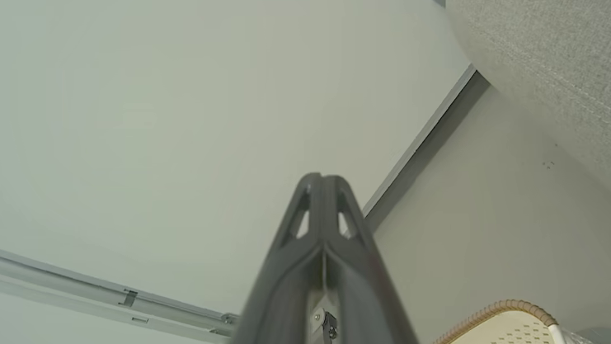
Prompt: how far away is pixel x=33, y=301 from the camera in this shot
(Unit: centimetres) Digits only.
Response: 87.1

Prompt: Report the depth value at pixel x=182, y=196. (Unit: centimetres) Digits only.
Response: 91.7

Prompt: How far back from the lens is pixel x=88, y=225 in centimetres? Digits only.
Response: 94.3

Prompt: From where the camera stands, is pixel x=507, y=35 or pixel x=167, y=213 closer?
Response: pixel x=507, y=35

